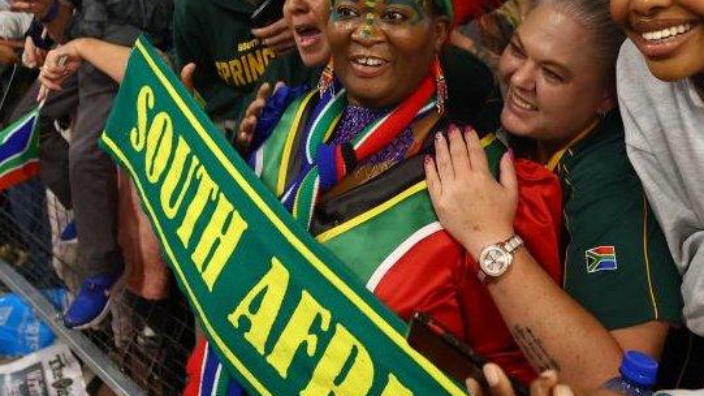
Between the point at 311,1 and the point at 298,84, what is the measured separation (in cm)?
18

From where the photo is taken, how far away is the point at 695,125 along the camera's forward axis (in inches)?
36.1

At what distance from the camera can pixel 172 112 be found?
1.44 meters

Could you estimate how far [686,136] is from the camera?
0.93 m

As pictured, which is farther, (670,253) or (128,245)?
(128,245)

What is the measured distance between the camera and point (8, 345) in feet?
9.80

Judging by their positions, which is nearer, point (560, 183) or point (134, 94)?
point (560, 183)

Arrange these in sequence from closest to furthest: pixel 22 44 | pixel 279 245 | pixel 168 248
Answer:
1. pixel 279 245
2. pixel 168 248
3. pixel 22 44

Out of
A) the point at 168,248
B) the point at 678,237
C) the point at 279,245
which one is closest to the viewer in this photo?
the point at 678,237

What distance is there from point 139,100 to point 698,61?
1096 millimetres

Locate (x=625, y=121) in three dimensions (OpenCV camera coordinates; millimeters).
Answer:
(401, -112, 1057)

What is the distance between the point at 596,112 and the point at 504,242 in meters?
0.36

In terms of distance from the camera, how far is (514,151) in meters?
1.35

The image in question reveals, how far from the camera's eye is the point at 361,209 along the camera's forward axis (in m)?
1.15

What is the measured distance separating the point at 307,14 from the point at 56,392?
1876mm

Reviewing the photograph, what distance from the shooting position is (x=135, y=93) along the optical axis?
1.55 metres

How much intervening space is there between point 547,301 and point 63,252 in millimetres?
2286

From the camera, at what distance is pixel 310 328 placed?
116cm

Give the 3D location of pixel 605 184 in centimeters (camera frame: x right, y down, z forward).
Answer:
(38, -2, 107)

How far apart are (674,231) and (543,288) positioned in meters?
0.20

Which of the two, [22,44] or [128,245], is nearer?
[128,245]

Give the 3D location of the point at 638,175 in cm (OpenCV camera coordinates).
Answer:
(41, -3, 104)

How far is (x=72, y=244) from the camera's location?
107 inches
